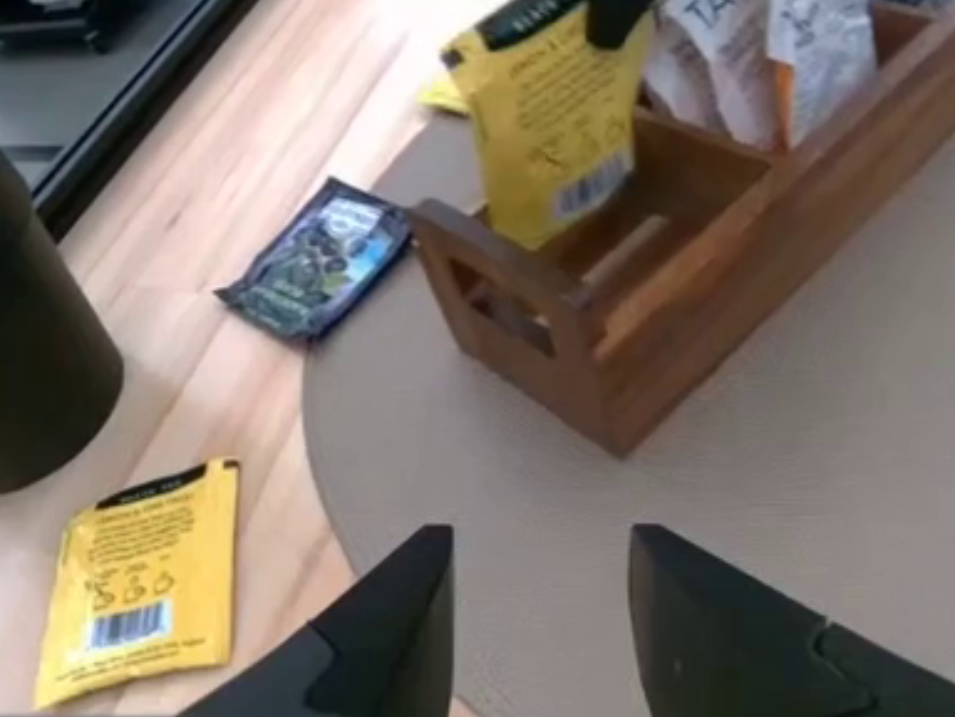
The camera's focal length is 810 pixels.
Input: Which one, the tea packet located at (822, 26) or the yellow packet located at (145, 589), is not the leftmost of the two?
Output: The tea packet
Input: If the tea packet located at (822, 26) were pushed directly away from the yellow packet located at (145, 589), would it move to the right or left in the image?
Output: Right
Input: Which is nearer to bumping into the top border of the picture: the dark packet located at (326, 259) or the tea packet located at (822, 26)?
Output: The tea packet
